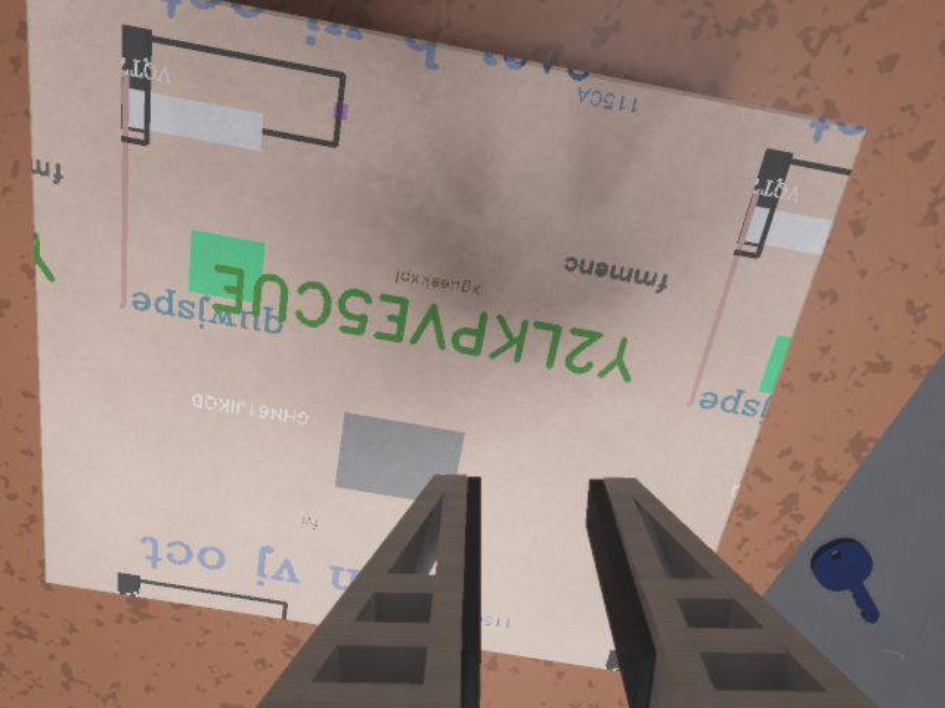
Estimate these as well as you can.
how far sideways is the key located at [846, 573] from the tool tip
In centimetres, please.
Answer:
right: 13.1
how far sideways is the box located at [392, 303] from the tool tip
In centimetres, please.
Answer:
left: 2.6
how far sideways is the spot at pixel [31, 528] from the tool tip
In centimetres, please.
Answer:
left: 17.7
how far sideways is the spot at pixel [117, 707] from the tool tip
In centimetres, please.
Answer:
left: 16.0
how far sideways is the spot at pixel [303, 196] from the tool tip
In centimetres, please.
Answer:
left: 4.2
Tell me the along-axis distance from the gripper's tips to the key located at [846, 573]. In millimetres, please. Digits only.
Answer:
134
